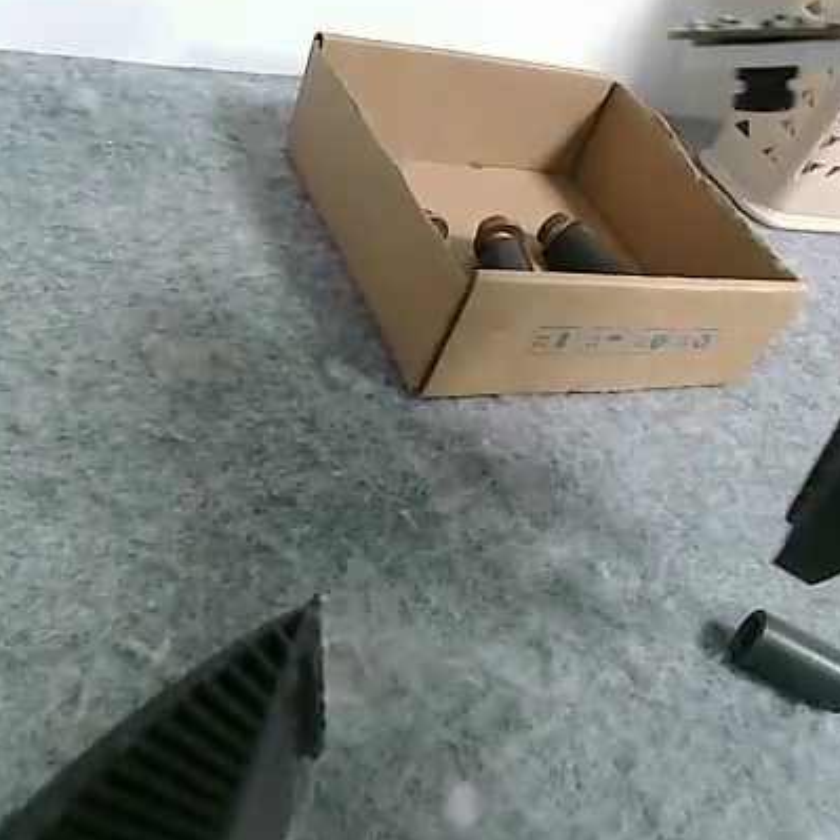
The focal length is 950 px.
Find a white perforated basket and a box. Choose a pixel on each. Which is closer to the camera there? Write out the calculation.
White perforated basket: at (794, 167), depth ≈ 48.4 cm
Box: at (403, 131), depth ≈ 41.2 cm
Comparison: 41.2 < 48.4
Closer: box
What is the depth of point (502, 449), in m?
0.32
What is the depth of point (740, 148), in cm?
51.5
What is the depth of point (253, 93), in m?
0.42
